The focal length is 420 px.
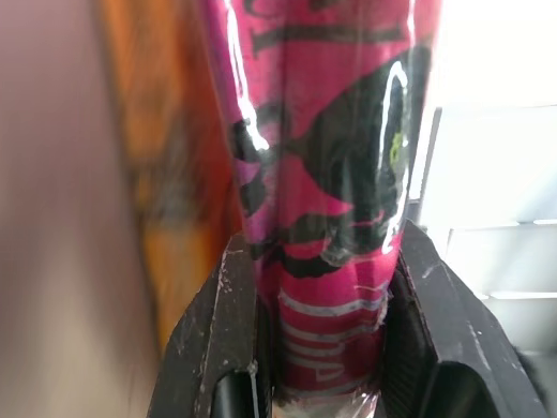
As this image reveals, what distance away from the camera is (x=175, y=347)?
0.06 meters

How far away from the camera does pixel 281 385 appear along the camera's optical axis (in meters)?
0.07

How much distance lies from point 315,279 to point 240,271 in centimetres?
1.8

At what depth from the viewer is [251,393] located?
6.1cm

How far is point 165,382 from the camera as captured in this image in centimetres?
6.0

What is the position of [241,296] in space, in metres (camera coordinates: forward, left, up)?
(0.068, 0.006, -0.014)

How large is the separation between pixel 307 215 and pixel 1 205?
7.5 cm

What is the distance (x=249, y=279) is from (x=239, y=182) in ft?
0.07

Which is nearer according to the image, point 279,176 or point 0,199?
point 279,176

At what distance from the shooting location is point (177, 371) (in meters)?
0.06

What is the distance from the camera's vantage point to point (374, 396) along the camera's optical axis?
0.07 meters

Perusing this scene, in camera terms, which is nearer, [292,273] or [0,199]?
[292,273]

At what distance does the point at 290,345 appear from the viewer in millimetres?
67

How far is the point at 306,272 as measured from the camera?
0.194ft

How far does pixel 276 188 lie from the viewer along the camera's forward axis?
57mm

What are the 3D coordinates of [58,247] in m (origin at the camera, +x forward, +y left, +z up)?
(0.106, 0.056, -0.010)

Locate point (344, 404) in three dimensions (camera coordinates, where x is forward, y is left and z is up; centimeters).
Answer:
(7.4, -1.2, -3.5)

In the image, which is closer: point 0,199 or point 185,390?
point 185,390

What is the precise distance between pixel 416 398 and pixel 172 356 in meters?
0.04

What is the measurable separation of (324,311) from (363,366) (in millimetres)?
15
